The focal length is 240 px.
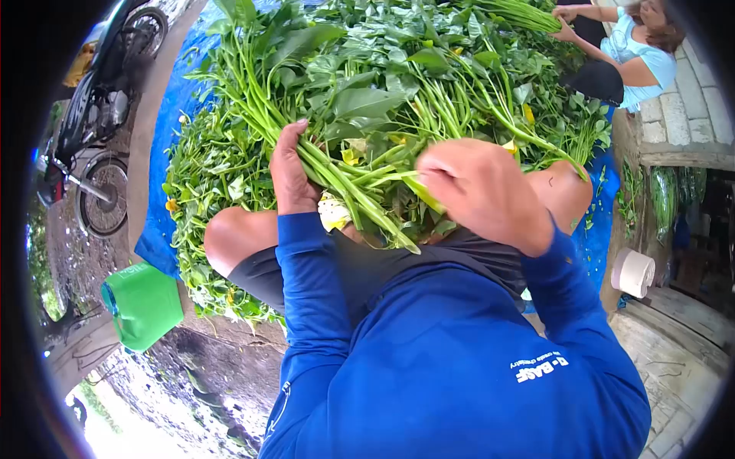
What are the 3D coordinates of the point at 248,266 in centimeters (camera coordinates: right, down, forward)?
(-22.2, 4.7, 32.4)

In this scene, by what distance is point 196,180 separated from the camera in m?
0.495

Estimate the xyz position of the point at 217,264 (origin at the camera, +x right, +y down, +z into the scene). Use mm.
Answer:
(-283, 46, 311)

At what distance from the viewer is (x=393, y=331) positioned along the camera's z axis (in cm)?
28.2

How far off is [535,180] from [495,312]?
28.3cm

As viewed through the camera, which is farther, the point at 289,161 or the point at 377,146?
the point at 377,146

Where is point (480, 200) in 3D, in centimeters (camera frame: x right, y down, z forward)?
(8.0, -3.2, 19.5)

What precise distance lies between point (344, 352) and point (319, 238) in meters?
0.179

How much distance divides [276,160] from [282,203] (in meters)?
0.063

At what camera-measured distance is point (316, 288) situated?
32.6 centimetres

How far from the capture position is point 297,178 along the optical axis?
0.301 metres

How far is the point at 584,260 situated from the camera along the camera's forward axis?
2.734ft

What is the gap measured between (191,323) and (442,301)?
45.35 inches

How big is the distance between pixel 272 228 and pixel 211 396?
1.908 m

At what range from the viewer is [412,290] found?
32.5cm

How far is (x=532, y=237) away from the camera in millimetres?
198

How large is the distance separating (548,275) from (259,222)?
0.393 metres

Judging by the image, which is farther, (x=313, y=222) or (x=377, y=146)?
(x=377, y=146)

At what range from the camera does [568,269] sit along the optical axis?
0.209 metres

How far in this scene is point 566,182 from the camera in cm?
34.3
